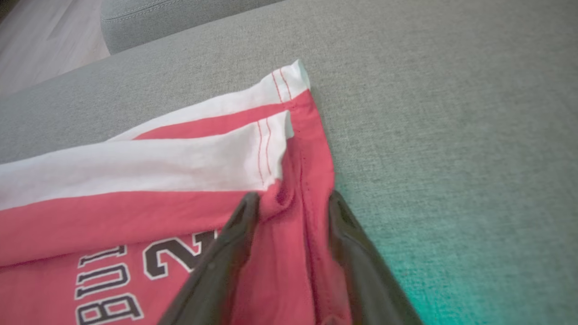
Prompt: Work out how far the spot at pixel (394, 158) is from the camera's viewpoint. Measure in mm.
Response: 103 millimeters

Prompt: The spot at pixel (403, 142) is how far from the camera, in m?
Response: 0.11 meters

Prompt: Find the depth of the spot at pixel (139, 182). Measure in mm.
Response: 105 millimeters

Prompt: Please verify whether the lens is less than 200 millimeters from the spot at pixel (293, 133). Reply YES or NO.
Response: YES

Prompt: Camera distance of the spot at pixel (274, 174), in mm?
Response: 102 millimeters

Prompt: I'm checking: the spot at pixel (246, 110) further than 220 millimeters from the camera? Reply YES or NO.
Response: NO

